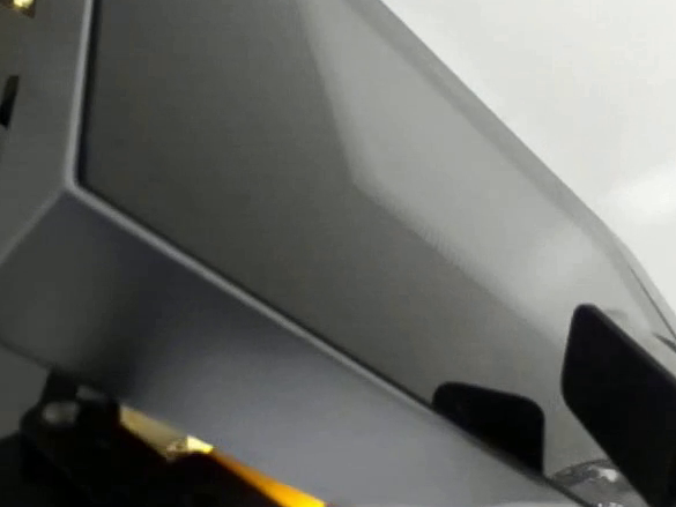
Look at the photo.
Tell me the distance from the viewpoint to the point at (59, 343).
4.3 inches

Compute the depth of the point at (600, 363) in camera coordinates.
6.3 inches

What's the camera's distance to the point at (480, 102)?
15.5 inches

